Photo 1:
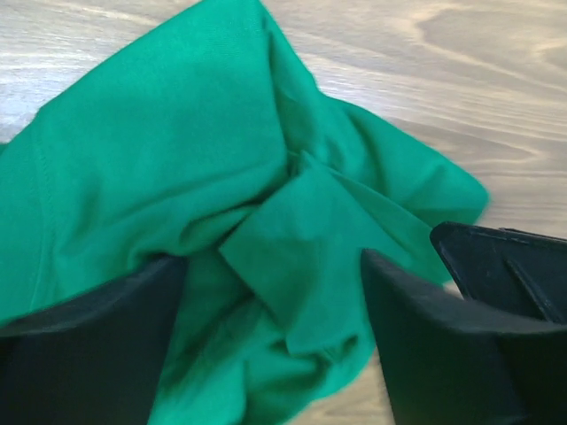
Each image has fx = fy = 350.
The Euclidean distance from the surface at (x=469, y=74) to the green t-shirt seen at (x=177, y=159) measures 20.4 centimeters.
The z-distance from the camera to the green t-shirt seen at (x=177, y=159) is 15.1 centimeters.
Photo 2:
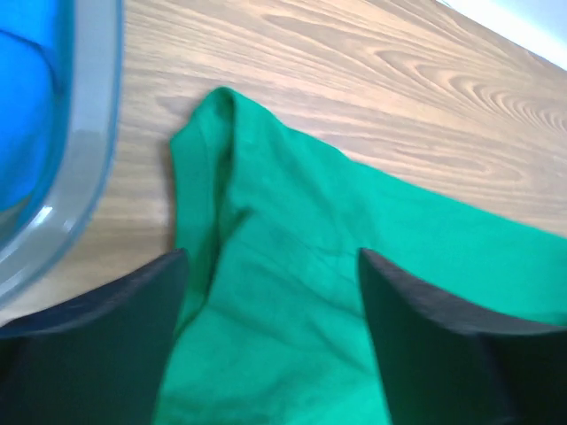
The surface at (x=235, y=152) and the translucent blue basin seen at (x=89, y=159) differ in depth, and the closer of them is the translucent blue basin seen at (x=89, y=159).
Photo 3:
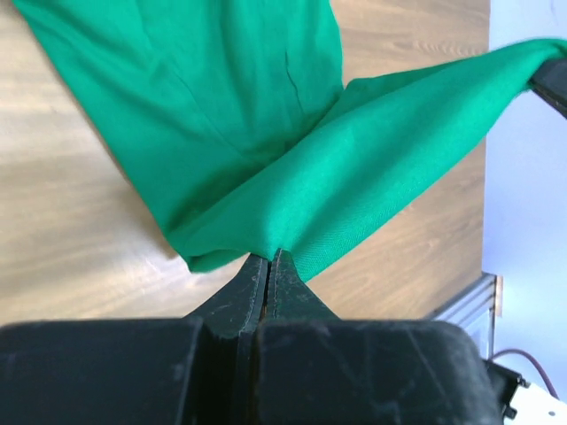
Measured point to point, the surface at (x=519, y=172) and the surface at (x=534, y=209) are 7.3 centimeters apart.
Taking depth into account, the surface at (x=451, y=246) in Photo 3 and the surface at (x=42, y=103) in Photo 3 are 58.1 centimeters apart.
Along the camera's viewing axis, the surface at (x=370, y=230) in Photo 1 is 17.7 centimeters out.
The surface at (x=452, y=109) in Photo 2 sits 32.0 centimeters from the camera.
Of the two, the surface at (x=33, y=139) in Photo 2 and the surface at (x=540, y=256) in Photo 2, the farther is the surface at (x=540, y=256) in Photo 2.
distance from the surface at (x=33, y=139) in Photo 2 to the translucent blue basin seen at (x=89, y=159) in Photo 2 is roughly 3.4 centimeters
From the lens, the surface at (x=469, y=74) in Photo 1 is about 23.4 centimeters away.
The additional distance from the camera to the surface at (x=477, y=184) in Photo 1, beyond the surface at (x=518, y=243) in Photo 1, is 6.6 centimeters.
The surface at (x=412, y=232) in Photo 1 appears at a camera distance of 19.1 centimeters.
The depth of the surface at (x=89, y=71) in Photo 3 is 22.5 centimeters.
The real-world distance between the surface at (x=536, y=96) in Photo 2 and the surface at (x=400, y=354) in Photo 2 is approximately 42.2 centimeters.
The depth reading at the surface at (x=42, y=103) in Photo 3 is 21.3 centimeters.
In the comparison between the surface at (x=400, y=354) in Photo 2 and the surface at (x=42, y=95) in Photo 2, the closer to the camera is the surface at (x=400, y=354) in Photo 2.
